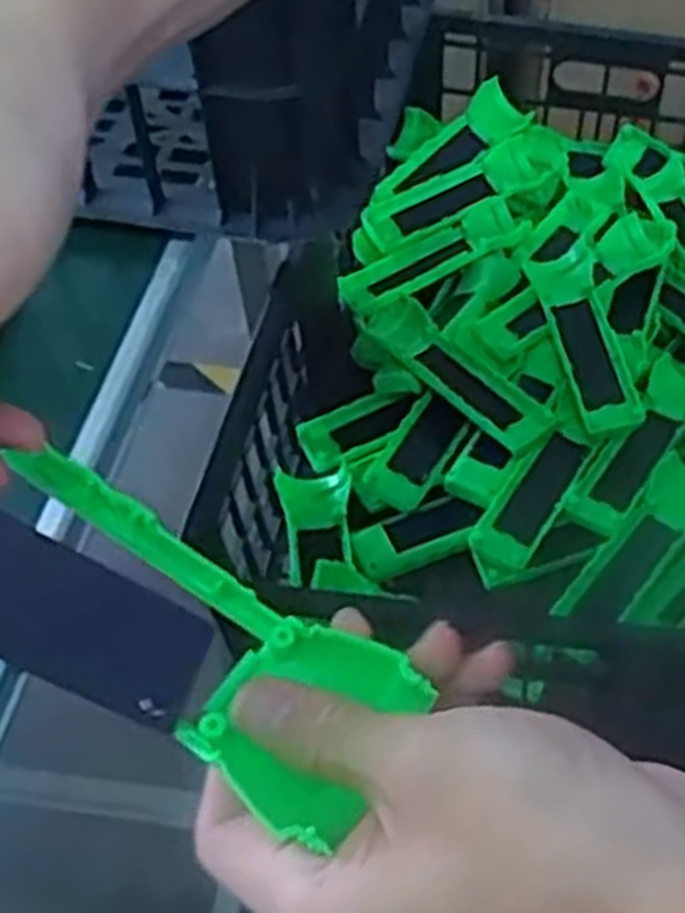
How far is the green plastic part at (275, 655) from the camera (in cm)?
26.5
